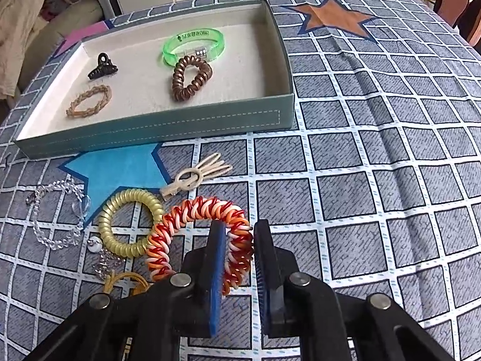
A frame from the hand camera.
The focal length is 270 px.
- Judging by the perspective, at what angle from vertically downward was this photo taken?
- ~32 degrees
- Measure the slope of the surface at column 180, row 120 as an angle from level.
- ~87 degrees
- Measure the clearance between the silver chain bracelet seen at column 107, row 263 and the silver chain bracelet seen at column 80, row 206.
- ~2.5 centimetres
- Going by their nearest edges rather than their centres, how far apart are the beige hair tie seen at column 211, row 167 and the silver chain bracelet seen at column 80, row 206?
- ~7.1 centimetres
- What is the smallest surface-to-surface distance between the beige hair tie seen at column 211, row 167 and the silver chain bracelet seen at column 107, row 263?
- ~5.3 centimetres
